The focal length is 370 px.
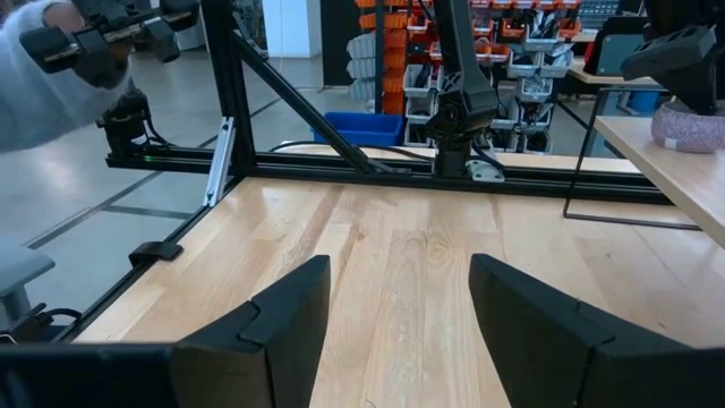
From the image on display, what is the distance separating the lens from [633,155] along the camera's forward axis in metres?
0.353

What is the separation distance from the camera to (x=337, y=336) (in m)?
0.349

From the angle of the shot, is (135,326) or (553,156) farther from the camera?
(553,156)

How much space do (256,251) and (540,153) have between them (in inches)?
81.36

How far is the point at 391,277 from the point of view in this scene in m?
0.422

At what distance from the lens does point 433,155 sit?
2.298 ft

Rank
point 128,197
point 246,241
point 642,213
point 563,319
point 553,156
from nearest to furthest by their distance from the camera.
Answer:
point 563,319 → point 246,241 → point 642,213 → point 553,156 → point 128,197

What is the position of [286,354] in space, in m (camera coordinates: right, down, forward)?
(-0.014, 0.027, 0.067)

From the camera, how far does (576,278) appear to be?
41.6cm

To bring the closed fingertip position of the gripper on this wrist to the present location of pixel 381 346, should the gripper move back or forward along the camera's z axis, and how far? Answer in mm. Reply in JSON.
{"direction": "forward", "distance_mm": 230}

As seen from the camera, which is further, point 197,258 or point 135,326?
point 197,258

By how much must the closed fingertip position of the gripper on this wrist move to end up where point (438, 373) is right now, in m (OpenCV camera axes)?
(0.054, 0.126, 0.205)

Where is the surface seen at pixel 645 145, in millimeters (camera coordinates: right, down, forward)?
(282, -60, 364)

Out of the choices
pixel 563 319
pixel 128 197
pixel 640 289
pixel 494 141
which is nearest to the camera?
pixel 563 319

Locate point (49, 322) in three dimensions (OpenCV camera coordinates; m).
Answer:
(-0.297, 0.110, 0.342)

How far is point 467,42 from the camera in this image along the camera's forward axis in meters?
0.528

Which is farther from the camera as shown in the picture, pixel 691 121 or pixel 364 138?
pixel 364 138

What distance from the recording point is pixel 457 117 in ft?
1.778

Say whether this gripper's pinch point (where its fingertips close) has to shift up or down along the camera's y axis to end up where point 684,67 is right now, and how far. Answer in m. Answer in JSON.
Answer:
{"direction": "up", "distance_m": 0.138}

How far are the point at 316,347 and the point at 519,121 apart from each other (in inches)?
87.98

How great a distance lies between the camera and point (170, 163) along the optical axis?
0.693 m

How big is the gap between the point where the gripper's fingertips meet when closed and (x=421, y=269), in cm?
33.4

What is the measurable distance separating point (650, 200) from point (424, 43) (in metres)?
1.795

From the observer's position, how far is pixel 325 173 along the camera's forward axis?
25.13 inches

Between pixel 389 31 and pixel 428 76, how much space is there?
1.829ft

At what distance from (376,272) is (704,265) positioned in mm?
389

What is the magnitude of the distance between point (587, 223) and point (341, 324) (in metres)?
0.382
